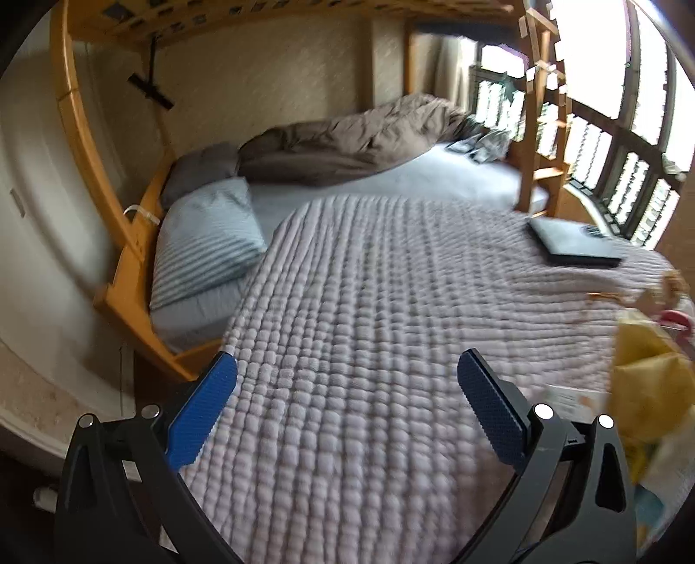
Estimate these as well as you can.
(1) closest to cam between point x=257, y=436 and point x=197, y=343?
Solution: Pretty sure it's point x=257, y=436.
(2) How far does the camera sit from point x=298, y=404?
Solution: It's 14.9 centimetres away.
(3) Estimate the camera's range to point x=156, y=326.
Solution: 63.3 centimetres or so.
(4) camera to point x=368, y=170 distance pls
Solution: 123.2 centimetres.
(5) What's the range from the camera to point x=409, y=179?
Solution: Its depth is about 119.8 centimetres.
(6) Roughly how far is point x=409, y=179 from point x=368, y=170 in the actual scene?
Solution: Roughly 20.8 centimetres.
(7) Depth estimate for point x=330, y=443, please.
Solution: 13.5 centimetres.
